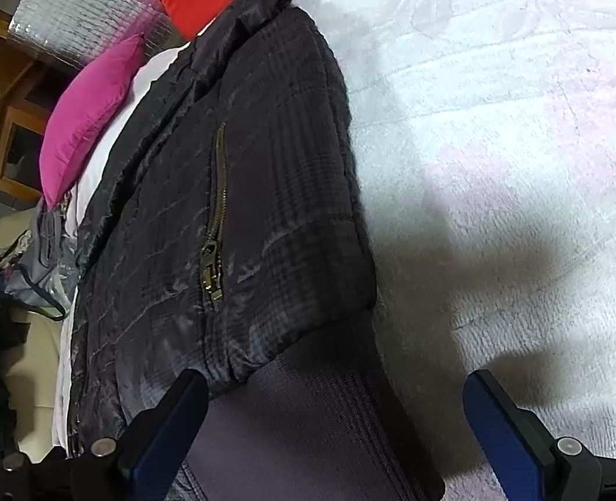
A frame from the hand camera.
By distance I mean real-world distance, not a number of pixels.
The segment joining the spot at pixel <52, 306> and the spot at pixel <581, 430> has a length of 101.4 cm.
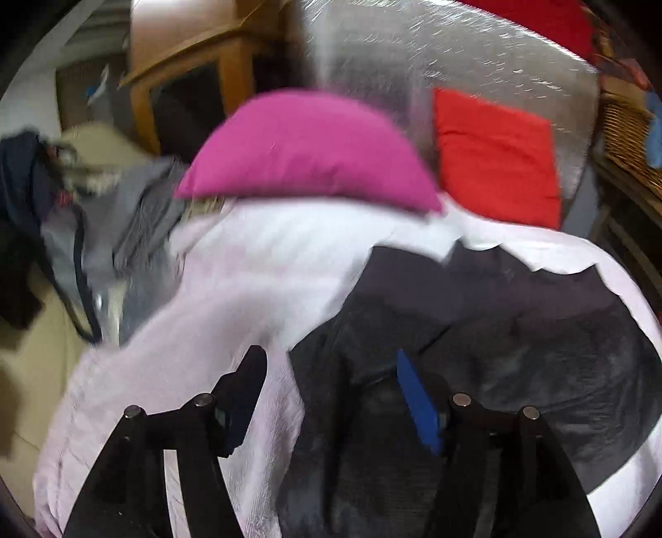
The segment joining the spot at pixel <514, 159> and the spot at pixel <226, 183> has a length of 67.4 cm.
